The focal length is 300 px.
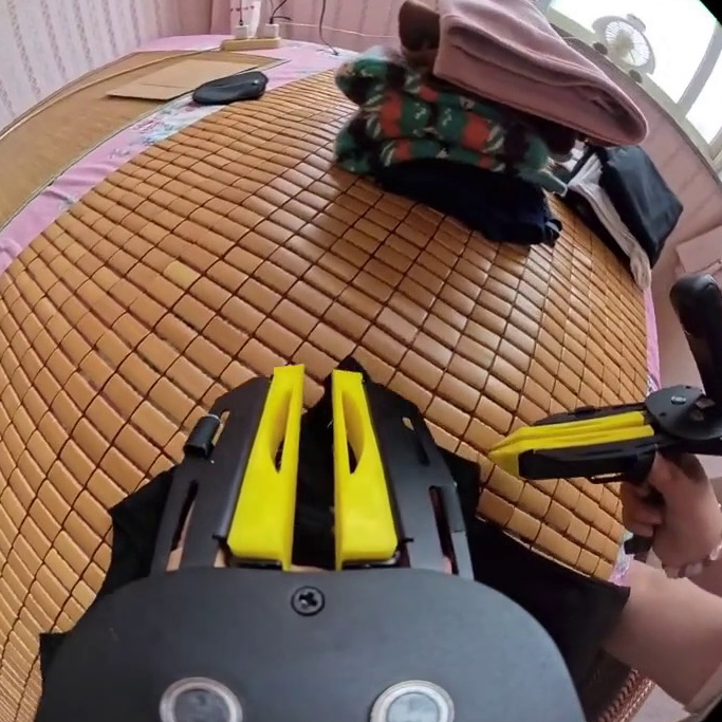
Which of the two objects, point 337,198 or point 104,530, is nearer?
point 104,530

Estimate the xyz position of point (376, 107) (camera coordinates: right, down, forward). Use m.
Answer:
(0.040, -0.403, 0.377)

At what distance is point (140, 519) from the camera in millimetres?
231

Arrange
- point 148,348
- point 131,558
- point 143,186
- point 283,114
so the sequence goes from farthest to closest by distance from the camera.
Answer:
1. point 283,114
2. point 143,186
3. point 148,348
4. point 131,558

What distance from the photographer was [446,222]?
48.9 cm

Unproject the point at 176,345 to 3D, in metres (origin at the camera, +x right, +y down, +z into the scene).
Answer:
(-0.223, -0.020, 0.315)

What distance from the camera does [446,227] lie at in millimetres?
482

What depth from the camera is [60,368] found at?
26.4 centimetres

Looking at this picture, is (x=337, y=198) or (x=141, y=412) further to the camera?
(x=337, y=198)

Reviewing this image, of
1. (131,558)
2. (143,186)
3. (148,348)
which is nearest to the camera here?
(131,558)

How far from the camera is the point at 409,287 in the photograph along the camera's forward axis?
0.414m

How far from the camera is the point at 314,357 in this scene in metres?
0.345

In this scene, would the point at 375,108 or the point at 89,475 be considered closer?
the point at 89,475

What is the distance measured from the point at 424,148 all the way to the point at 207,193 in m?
0.378

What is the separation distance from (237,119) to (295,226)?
0.417 metres

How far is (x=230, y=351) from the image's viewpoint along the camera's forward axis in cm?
32.8

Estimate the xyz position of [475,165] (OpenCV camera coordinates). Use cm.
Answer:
(20.7, -33.5, 43.7)

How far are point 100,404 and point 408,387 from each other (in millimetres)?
379

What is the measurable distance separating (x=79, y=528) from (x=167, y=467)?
0.149 meters

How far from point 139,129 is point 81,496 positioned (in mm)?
820

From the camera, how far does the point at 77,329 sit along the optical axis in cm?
28.8

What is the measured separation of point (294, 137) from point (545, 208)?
538 mm

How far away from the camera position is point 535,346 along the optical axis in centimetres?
42.7
